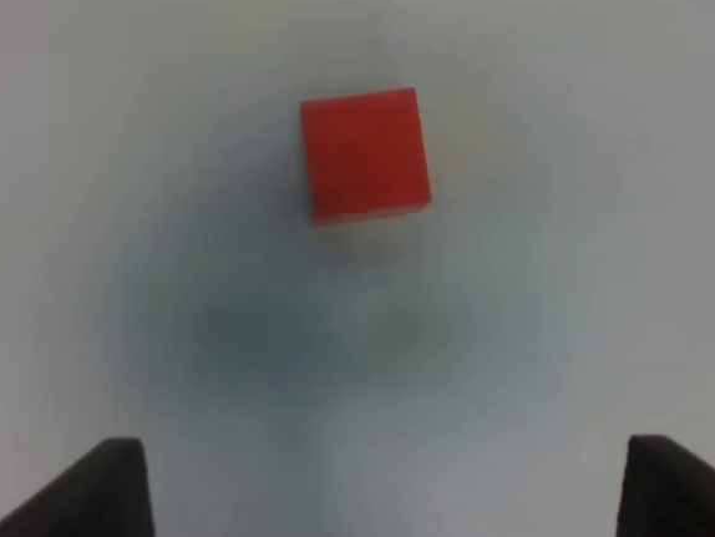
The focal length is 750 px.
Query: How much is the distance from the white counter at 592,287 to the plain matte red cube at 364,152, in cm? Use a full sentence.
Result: Taking depth into account, the white counter at 592,287 and the plain matte red cube at 364,152 are 11.0 centimeters apart.
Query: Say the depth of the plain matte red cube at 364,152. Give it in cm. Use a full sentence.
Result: The distance between the lens and the plain matte red cube at 364,152 is 26.3 centimeters.
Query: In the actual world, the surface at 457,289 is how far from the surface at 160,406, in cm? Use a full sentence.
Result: The distance from the surface at 457,289 to the surface at 160,406 is 12.3 centimeters.
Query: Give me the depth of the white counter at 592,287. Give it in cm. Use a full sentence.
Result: From the lens, the white counter at 592,287 is about 30.0 centimeters away.
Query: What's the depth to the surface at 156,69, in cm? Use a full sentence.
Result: In camera coordinates, the surface at 156,69 has a depth of 30.0 centimeters.
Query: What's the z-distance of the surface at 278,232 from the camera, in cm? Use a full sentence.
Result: The distance between the lens and the surface at 278,232 is 29.7 centimeters.
